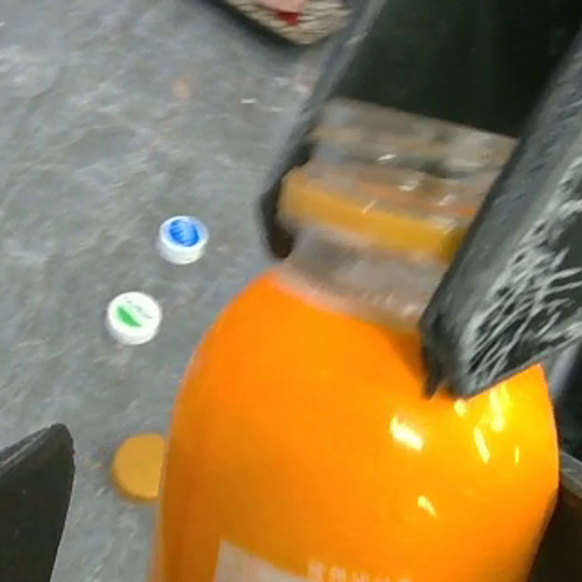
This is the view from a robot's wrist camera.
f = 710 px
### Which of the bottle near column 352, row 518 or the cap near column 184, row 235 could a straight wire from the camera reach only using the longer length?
the cap

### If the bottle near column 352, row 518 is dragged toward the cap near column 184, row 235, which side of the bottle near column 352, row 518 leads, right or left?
left

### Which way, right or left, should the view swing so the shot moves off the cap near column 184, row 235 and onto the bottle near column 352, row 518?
right

